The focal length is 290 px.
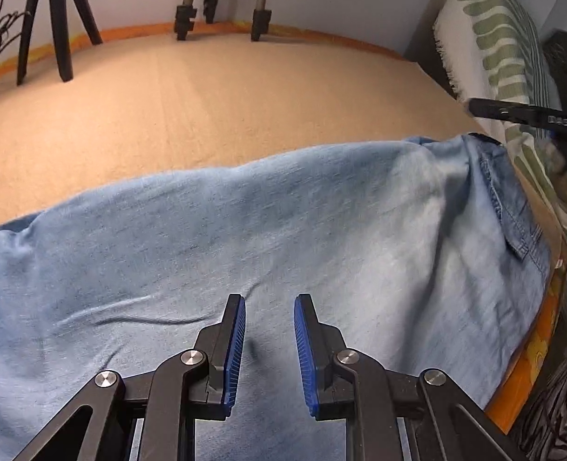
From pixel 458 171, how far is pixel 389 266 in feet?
0.478

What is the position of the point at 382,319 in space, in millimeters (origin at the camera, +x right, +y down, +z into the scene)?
(56, 50, 149)

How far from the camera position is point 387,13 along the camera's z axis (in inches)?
19.58

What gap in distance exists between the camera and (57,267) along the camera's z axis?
0.118m

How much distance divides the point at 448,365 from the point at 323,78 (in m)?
0.341

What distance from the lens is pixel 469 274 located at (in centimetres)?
19.8

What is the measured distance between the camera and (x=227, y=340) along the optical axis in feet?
0.278

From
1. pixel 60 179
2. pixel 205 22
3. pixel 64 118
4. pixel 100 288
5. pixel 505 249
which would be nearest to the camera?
pixel 100 288

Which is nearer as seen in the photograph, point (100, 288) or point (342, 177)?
point (100, 288)

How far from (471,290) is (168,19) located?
53.0 centimetres

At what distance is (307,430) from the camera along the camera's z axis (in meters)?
0.112

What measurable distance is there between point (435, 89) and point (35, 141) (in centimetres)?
67.4

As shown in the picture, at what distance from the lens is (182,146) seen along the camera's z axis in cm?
19.4

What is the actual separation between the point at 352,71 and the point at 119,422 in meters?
0.461

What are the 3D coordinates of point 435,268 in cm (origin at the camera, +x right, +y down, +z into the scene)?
(11.2, 2.8, 18.7)

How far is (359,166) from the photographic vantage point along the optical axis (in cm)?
18.7

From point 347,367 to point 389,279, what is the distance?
10.4 centimetres

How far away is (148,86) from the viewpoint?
0.226 meters

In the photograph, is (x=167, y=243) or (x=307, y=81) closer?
(x=167, y=243)

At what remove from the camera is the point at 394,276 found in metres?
0.167

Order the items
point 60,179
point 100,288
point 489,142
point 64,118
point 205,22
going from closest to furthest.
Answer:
point 100,288 → point 60,179 → point 64,118 → point 489,142 → point 205,22

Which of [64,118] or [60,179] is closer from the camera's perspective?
[60,179]

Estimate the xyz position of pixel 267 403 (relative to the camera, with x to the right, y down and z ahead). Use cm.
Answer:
(-0.6, 8.0, 11.6)
